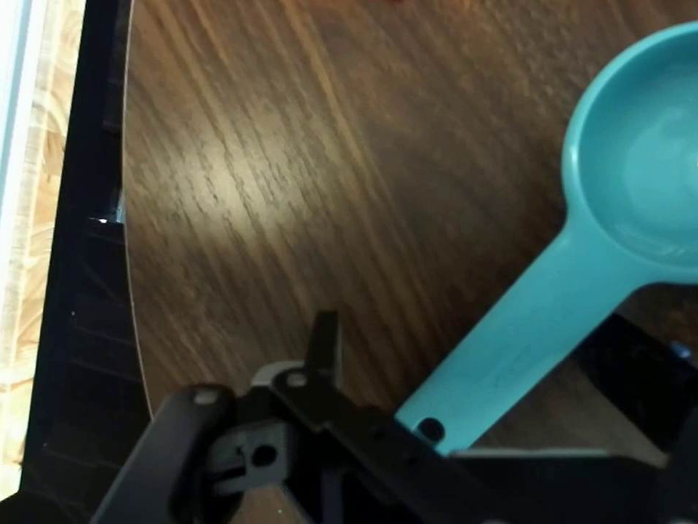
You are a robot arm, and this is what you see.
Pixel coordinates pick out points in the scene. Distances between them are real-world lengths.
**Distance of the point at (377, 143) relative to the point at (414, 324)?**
2.3in.

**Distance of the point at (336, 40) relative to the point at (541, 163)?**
2.9in.

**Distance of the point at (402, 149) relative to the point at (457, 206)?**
1.0in.

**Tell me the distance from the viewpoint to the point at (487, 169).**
6.4in.

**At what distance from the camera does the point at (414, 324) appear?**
6.5in.

